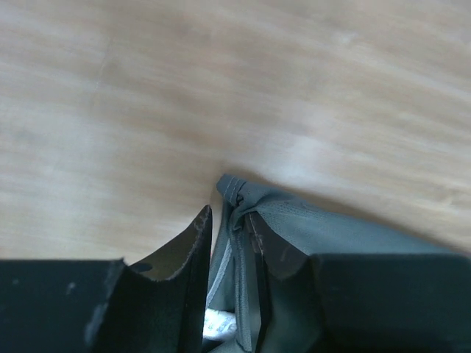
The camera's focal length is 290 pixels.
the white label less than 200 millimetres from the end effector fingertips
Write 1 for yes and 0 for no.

1

